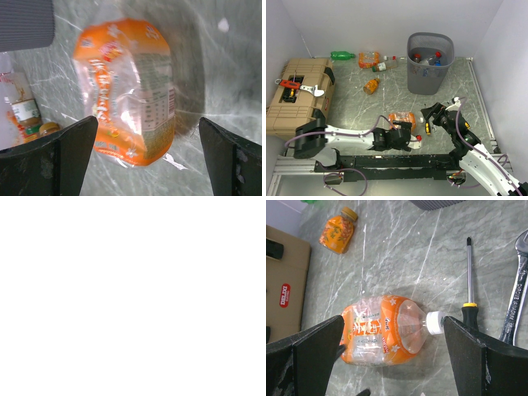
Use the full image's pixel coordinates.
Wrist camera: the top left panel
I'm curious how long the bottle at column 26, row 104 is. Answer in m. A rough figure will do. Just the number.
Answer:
0.17
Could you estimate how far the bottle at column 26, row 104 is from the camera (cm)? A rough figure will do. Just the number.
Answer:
47
